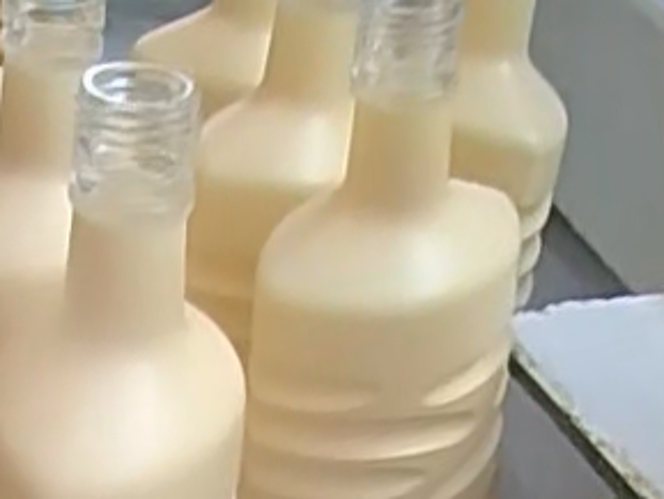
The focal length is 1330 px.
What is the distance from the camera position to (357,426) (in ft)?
1.40

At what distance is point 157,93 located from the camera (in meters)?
0.30

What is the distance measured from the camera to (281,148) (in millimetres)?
479

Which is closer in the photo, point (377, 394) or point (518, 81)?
point (377, 394)

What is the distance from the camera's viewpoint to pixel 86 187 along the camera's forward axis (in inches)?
12.59

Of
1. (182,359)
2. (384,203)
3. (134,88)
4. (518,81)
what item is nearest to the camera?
(134,88)

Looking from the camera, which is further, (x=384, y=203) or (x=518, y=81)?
(x=518, y=81)

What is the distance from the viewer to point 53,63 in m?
0.40

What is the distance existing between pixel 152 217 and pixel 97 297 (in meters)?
0.03

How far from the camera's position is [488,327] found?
42.9cm

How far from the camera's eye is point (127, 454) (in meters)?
0.32

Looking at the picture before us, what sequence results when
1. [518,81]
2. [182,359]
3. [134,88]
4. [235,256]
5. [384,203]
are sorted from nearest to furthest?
[134,88]
[182,359]
[384,203]
[235,256]
[518,81]

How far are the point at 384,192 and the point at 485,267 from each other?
4.0 cm

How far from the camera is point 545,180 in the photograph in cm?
53.8

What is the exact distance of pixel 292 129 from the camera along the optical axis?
47.4 cm

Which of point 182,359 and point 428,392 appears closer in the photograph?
point 182,359

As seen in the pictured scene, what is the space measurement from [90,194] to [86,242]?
0.02 m

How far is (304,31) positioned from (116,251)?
0.572ft

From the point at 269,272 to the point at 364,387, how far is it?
47 millimetres

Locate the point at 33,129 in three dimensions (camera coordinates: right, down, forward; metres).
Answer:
(-0.094, -0.038, 0.413)

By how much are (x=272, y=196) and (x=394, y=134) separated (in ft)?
0.24

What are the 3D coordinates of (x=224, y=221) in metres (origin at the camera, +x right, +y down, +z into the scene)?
(-0.038, -0.010, 0.469)

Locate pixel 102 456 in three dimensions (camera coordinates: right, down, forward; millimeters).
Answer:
(-56, 50, 319)
